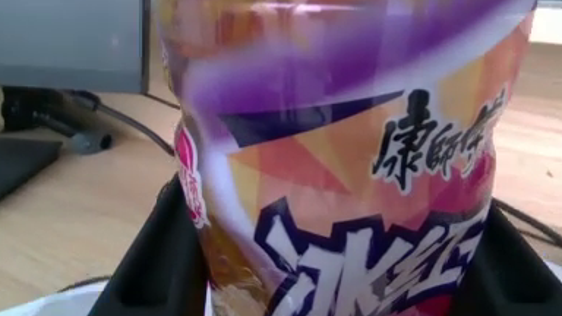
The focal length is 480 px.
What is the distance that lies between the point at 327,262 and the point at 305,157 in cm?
1.9

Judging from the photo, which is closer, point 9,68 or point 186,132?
point 186,132

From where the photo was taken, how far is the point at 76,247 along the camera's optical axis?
1.120 feet

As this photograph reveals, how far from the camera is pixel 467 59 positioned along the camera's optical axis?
0.212ft

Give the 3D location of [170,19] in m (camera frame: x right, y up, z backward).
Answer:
(-0.016, 0.020, -0.070)

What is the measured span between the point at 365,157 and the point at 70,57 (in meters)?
0.34

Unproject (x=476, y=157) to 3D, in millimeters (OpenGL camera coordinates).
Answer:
(31, 0, -75)

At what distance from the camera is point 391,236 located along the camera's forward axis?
0.07m

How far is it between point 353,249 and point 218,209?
23 mm

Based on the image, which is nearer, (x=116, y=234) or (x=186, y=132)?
(x=186, y=132)

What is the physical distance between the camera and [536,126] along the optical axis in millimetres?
367

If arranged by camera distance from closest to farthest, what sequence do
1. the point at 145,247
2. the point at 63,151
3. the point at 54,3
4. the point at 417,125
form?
the point at 417,125, the point at 145,247, the point at 54,3, the point at 63,151

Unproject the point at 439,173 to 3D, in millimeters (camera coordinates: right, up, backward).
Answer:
(24, -2, -71)

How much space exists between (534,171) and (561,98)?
0.06m

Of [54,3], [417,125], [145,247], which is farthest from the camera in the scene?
[54,3]

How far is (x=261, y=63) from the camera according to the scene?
6.3 centimetres

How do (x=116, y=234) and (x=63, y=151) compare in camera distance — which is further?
(x=63, y=151)

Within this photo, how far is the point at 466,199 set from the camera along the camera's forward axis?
0.08 meters

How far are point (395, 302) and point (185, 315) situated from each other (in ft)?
0.12

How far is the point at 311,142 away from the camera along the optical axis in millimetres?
66

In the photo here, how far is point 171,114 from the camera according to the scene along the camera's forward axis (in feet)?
1.63

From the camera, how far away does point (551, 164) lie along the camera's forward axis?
372 mm

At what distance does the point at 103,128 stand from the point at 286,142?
50.2 cm
